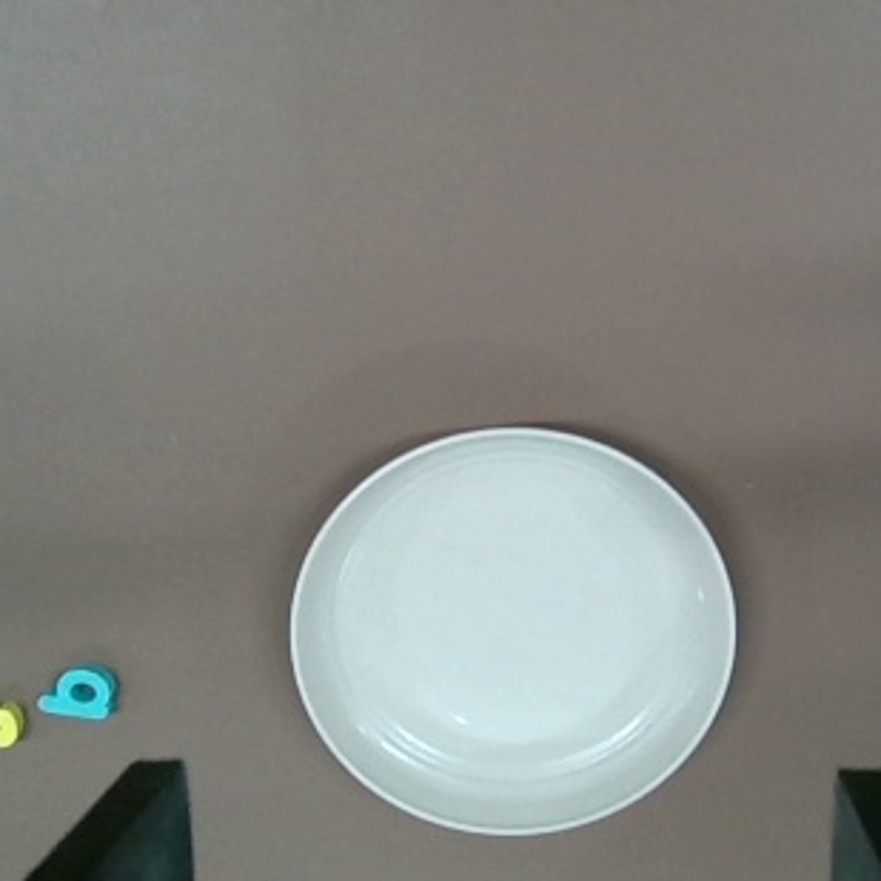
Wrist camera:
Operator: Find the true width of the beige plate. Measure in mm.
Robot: about 201mm
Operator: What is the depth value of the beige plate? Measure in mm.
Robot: about 514mm
